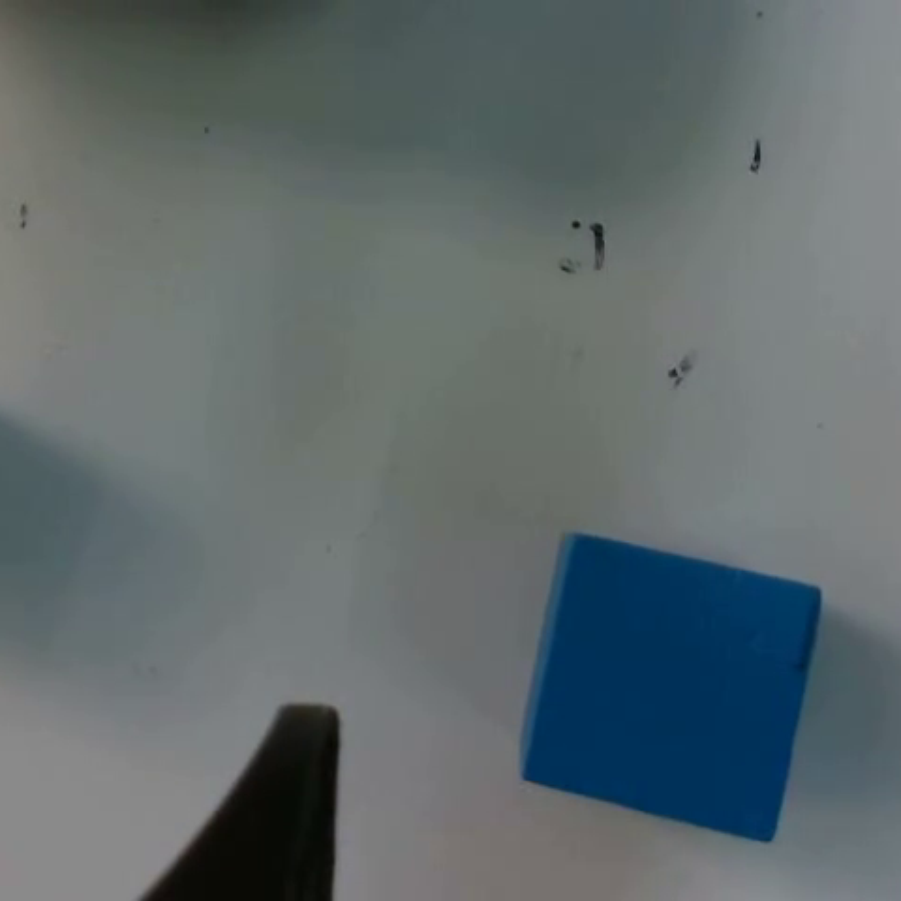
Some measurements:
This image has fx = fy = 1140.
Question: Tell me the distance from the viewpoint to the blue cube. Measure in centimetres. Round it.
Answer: 22 centimeters

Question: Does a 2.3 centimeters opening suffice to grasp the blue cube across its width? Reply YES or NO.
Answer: NO

